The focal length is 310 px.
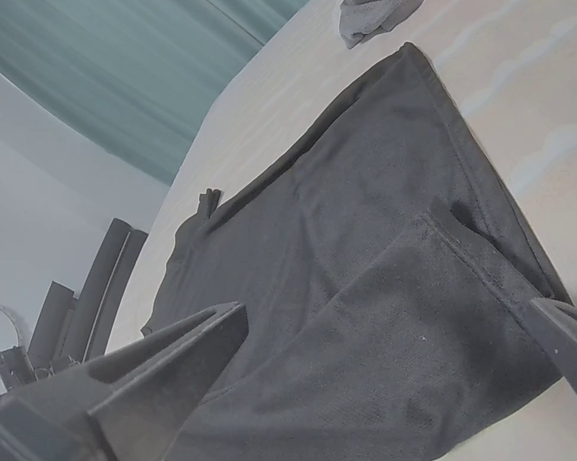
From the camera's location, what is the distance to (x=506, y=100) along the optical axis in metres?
0.148

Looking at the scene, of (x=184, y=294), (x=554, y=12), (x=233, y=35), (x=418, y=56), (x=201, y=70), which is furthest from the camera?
(x=201, y=70)

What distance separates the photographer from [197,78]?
183.3 cm

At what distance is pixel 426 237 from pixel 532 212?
0.191 ft

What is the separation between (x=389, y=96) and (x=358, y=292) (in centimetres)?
17.7

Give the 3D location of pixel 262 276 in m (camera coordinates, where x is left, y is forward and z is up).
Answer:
(0.026, 0.309, -0.044)

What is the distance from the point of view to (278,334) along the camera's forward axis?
249 mm

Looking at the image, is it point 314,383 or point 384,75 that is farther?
point 384,75

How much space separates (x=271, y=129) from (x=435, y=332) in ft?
1.411

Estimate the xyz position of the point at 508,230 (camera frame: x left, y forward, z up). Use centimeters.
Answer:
(-10.4, 12.5, -0.4)

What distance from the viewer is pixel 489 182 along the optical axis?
143mm

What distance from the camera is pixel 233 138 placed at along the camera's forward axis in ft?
2.285

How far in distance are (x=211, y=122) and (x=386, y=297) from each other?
1.191m

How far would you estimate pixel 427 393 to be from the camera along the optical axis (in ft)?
0.430

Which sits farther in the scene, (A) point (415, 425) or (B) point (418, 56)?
(B) point (418, 56)

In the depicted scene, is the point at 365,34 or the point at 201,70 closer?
the point at 365,34

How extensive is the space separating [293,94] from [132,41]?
1785 millimetres

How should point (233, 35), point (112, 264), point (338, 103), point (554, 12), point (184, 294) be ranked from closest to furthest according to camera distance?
point (554, 12), point (338, 103), point (184, 294), point (233, 35), point (112, 264)

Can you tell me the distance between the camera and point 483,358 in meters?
0.115

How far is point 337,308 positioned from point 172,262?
0.480 metres

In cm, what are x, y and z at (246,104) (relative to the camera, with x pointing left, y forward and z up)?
(12.1, 78.5, 32.3)

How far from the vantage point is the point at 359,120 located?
27.4cm

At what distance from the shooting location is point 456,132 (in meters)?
0.173
